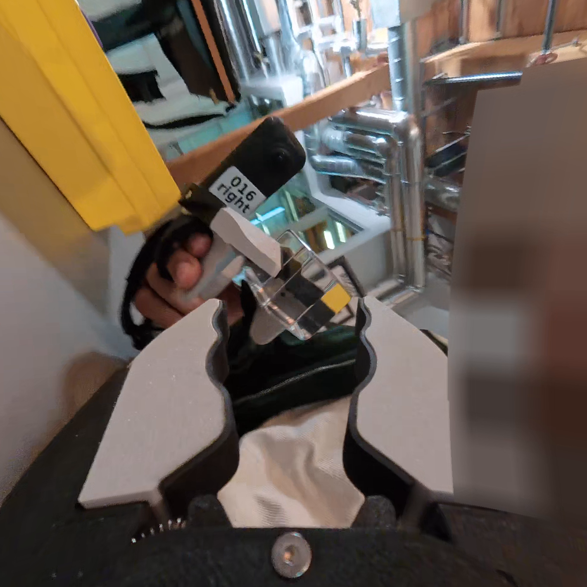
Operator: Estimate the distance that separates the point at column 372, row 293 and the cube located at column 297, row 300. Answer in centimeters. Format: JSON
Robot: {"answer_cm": 357.2}
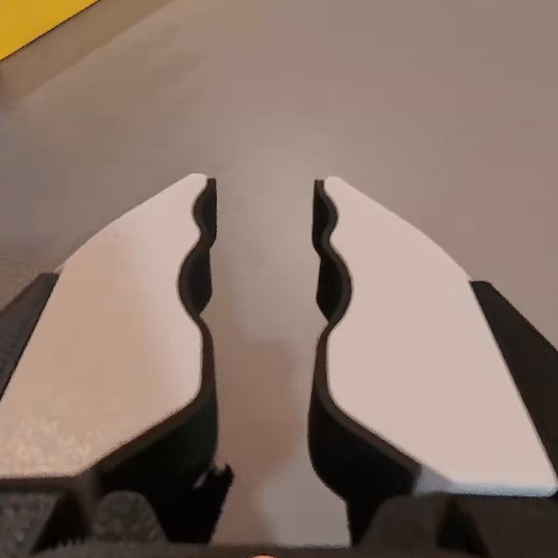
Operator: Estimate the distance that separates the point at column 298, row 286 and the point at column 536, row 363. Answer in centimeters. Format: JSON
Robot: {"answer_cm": 14.6}
